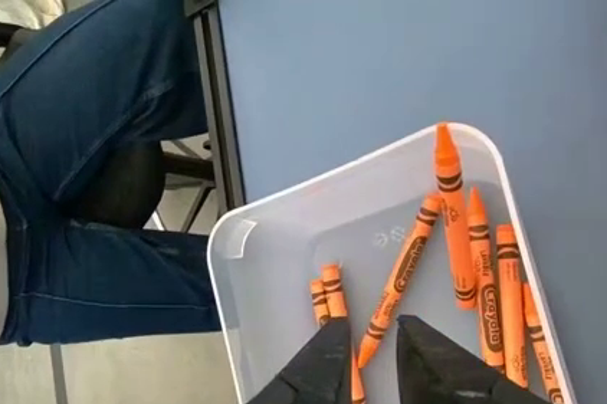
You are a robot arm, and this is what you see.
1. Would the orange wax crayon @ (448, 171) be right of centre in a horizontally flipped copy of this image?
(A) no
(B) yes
A
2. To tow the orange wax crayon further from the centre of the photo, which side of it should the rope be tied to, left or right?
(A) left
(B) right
B
